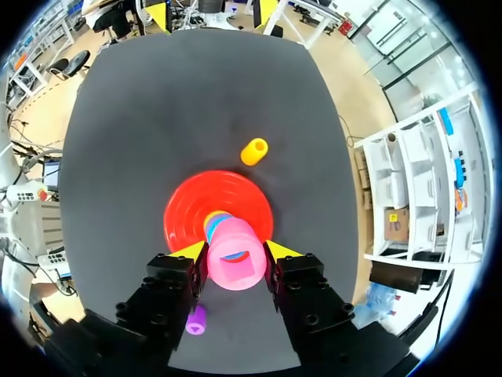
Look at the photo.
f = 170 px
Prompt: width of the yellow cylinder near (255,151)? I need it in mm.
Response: 30

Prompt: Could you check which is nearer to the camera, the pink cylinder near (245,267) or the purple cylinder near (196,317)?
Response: pink cylinder

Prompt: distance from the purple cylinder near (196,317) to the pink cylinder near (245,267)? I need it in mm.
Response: 215

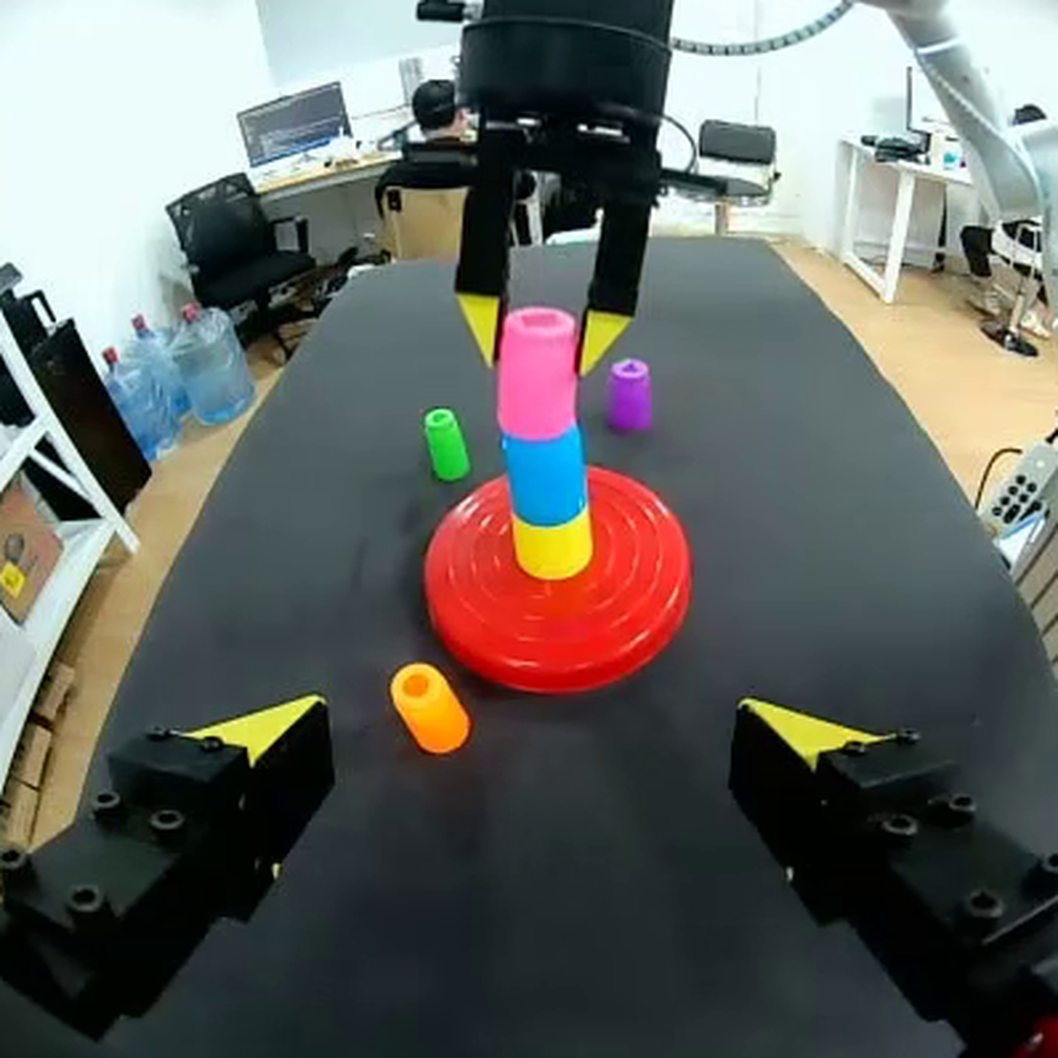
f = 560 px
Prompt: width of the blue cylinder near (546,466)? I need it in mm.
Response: 39

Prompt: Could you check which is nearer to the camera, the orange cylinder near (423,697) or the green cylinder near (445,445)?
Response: orange cylinder

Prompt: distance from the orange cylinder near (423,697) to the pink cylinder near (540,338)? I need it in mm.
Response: 176

